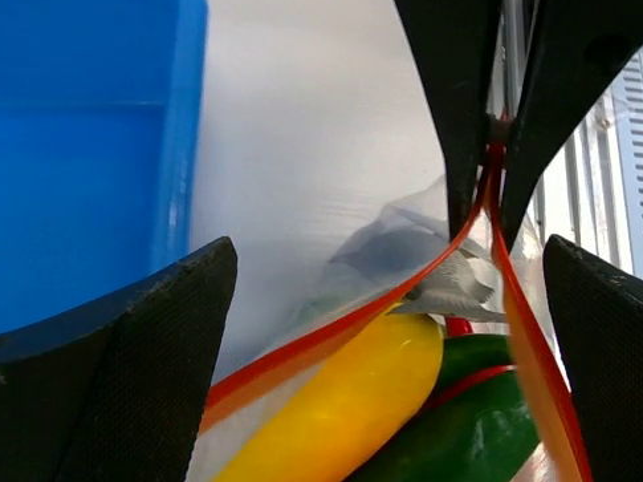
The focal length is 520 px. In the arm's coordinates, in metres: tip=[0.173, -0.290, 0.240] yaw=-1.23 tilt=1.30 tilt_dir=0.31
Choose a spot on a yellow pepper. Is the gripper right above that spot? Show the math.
Yellow pepper: at (344, 397)
Going straight down, the gripper lands at: (358, 346)
Error right in the picture ≈ -0.010 m
Error up in the picture ≈ -0.038 m
Picture right, in the arm's axes = (cos(yaw), sin(yaw)) = (cos(-1.23), sin(-1.23)) = (0.334, -0.942)
Picture up, in the arm's axes = (-sin(yaw), cos(yaw)) = (0.942, 0.334)
Move = error right * picture right + error up * picture up = -0.010 * (0.334, -0.942) + (-0.038) * (0.942, 0.334) = (-0.039, -0.003) m
New position = tip + move = (0.173, -0.290) + (-0.039, -0.003) = (0.134, -0.293) m
Distance to move = sqrt((-0.039)^2 + (-0.003)^2) = 0.039 m
Lined up (within 0.02 m)? 0.039 >= 0.02, so no
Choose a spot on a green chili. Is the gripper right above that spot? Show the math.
Green chili: at (463, 444)
Going straight down, the gripper lands at: (358, 346)
Error right in the picture ≈ 0.034 m
Error up in the picture ≈ -0.054 m
Picture right, in the arm's axes = (cos(yaw), sin(yaw)) = (cos(-1.23), sin(-1.23)) = (0.334, -0.942)
Picture up, in the arm's axes = (-sin(yaw), cos(yaw)) = (0.942, 0.334)
Move = error right * picture right + error up * picture up = 0.034 * (0.334, -0.942) + (-0.054) * (0.942, 0.334) = (-0.040, -0.050) m
New position = tip + move = (0.173, -0.290) + (-0.040, -0.050) = (0.133, -0.340) m
Distance to move = sqrt((-0.040)^2 + (-0.050)^2) = 0.064 m
Lined up (within 0.02 m)? 0.064 >= 0.02, so no
